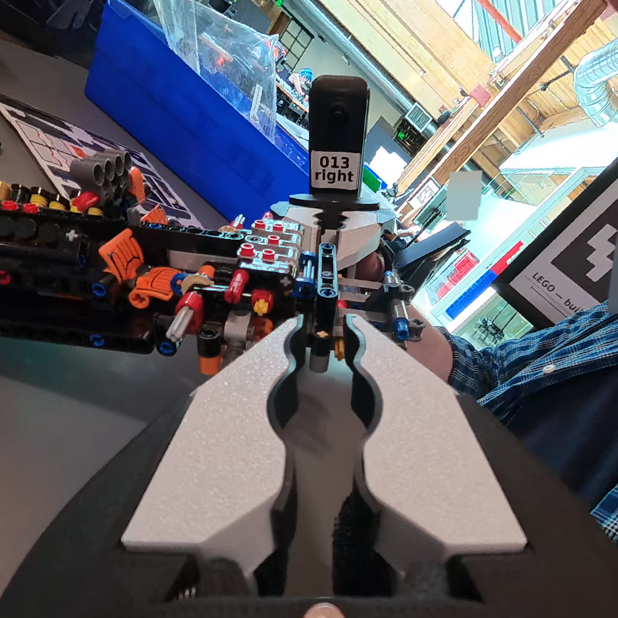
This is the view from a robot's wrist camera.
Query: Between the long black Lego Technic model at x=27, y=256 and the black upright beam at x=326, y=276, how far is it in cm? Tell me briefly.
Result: approx 10.6 centimetres
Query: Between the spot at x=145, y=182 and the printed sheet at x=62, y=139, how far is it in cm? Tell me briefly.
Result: approx 7.3 centimetres
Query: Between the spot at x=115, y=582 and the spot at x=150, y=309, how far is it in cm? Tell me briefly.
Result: approx 11.1 centimetres
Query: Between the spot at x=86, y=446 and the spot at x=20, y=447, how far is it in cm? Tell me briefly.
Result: approx 2.3 centimetres
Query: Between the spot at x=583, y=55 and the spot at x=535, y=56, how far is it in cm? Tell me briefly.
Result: approx 101.1 centimetres
